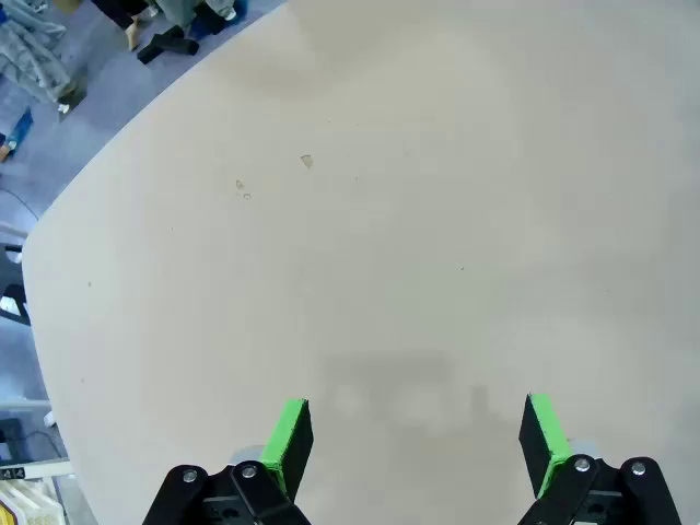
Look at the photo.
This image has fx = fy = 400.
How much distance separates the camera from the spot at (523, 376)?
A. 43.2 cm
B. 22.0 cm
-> B
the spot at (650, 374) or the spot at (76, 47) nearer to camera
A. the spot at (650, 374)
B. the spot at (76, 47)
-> A
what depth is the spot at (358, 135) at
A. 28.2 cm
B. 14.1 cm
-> A
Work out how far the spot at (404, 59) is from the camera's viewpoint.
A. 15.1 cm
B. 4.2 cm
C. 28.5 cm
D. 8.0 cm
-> C
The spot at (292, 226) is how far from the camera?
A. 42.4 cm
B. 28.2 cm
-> B
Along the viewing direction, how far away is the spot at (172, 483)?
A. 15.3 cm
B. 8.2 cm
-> B
